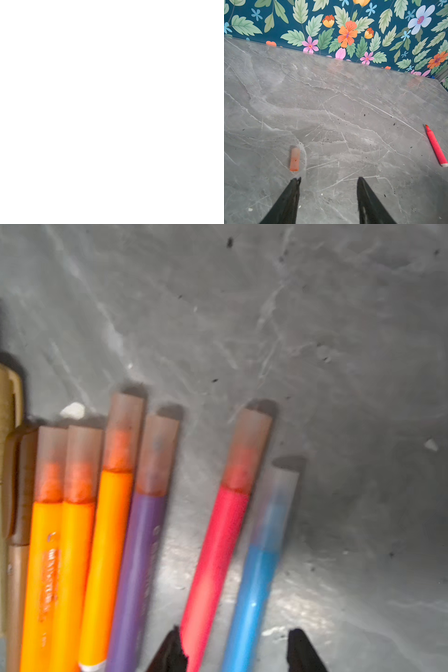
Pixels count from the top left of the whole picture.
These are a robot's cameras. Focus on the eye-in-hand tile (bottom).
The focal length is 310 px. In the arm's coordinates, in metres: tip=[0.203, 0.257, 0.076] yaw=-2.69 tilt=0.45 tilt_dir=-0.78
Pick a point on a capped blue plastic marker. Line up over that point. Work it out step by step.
Capped blue plastic marker: pixel (242, 612)
Going straight down, the gripper lands at: (247, 576)
Offset right in the picture ≈ -0.003 m
Offset up in the picture ≈ -0.017 m
Picture right, in the arm's axes = (cos(yaw), sin(yaw)) = (cos(-2.69), sin(-2.69)) = (-0.900, -0.436)
Picture up, in the arm's axes = (-sin(yaw), cos(yaw)) = (0.436, -0.900)
Move = offset right × picture right + offset up × picture up = -0.003 × (-0.900, -0.436) + (-0.017) × (0.436, -0.900) = (-0.005, 0.017) m
Target = tip + move = (0.203, 0.257) + (-0.005, 0.017) = (0.198, 0.274) m
Distance to move = √((-0.005)² + 0.017²) = 0.018 m
Lined up already (within 0.02 m)? 0.018 < 0.02, so yes
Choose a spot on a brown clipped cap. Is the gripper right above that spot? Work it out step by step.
Brown clipped cap: pixel (19, 481)
Going straight down, the gripper lands at: (247, 576)
Offset right in the picture ≈ -0.114 m
Offset up in the picture ≈ 0.041 m
Picture right, in the arm's axes = (cos(yaw), sin(yaw)) = (cos(-2.69), sin(-2.69)) = (-0.900, -0.436)
Picture up, in the arm's axes = (-sin(yaw), cos(yaw)) = (0.436, -0.900)
Move = offset right × picture right + offset up × picture up = -0.114 × (-0.900, -0.436) + 0.041 × (0.436, -0.900) = (0.120, 0.013) m
Target = tip + move = (0.203, 0.257) + (0.120, 0.013) = (0.323, 0.270) m
Distance to move = √(0.120² + 0.013²) = 0.121 m
Lined up (within 0.02 m)? 0.121 ≥ 0.02, so no
